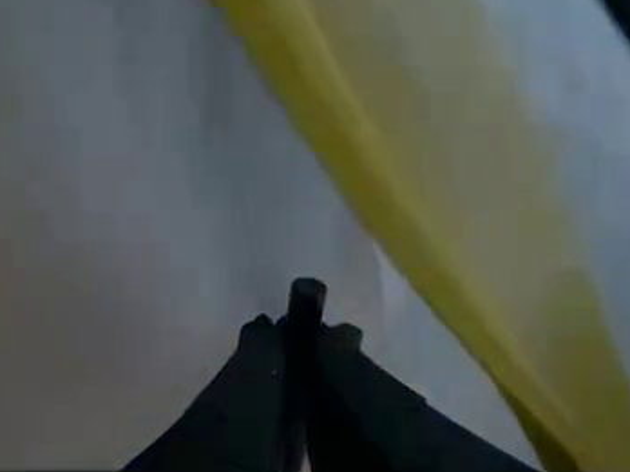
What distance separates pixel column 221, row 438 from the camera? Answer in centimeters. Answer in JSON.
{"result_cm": 6.3}

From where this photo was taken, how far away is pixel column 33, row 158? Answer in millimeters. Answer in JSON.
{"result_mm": 158}

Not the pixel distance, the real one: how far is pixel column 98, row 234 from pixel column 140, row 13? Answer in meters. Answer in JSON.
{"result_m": 0.075}

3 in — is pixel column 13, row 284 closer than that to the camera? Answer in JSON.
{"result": false}

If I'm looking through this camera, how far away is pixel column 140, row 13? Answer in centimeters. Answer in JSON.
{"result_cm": 18.8}

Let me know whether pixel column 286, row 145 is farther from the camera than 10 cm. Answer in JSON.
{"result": true}

